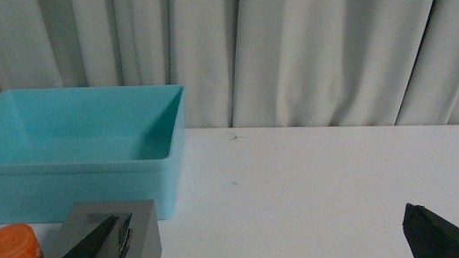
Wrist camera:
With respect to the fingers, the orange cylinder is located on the left.
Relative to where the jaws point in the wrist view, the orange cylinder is 19 centimeters down.
